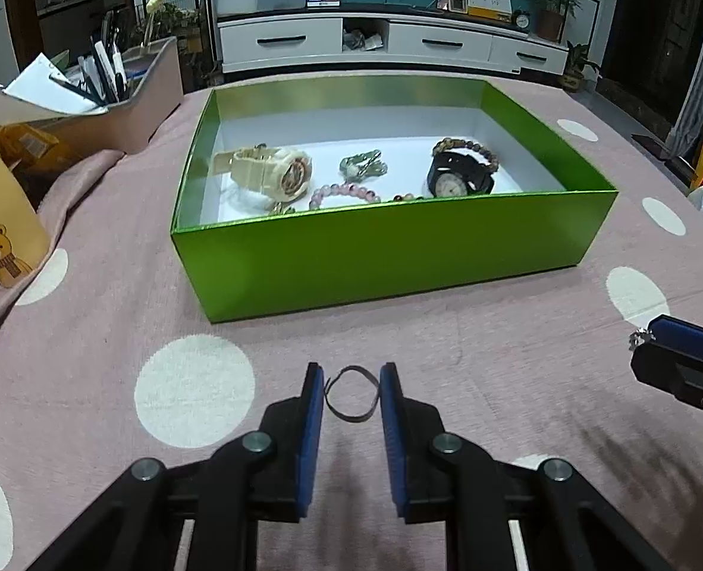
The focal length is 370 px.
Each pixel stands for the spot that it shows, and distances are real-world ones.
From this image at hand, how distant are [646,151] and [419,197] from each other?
2.167 meters

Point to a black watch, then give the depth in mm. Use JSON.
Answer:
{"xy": [460, 179], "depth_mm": 258}

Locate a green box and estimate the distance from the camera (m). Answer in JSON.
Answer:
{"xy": [391, 254], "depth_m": 0.194}

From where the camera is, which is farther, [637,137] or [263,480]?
[637,137]

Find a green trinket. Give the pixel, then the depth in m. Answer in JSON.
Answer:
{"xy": [362, 165], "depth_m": 0.305}

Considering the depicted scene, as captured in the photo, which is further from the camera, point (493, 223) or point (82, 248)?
point (82, 248)

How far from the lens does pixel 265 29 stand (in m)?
1.389

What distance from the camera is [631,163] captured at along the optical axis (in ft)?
1.297

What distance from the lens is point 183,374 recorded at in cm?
18.7

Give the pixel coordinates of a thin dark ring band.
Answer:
(351,397)

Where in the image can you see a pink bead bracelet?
[343,191]

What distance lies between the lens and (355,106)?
1.059 feet

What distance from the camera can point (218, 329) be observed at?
8.15 inches

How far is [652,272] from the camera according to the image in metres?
0.252

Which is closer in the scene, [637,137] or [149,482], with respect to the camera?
[149,482]

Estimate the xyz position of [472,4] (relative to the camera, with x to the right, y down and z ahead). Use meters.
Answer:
(0.730, -1.678, 1.621)

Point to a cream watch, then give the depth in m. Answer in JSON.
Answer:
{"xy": [272, 168], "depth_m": 0.250}

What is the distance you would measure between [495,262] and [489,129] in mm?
196

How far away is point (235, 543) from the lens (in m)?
0.050

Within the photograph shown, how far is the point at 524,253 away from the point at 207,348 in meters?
0.206

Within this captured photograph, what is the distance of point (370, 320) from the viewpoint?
0.216 metres

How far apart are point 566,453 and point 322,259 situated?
0.563ft

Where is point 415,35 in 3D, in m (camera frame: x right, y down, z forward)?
(0.331, -1.281, 1.539)
